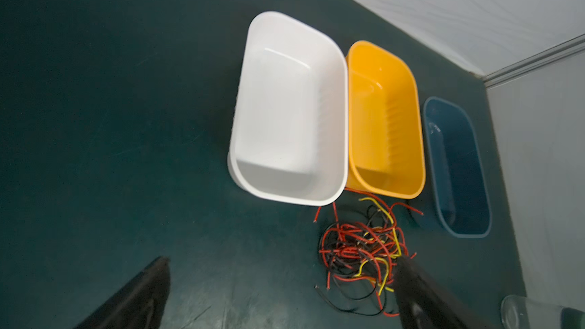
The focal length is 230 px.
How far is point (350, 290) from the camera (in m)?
0.344
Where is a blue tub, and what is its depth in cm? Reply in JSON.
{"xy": [452, 201], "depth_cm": 48.8}
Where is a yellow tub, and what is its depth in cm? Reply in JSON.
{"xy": [387, 148], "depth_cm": 44.7}
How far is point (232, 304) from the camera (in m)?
0.272
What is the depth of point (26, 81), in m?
0.240
